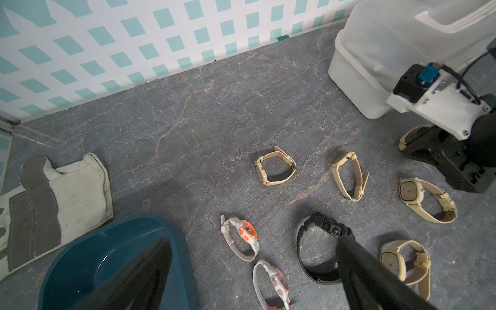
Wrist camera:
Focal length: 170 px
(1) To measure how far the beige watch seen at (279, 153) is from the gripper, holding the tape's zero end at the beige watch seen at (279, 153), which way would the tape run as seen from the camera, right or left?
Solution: Left
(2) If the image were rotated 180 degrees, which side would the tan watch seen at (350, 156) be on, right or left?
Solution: Left
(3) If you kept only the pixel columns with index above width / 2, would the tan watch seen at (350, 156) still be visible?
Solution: Yes
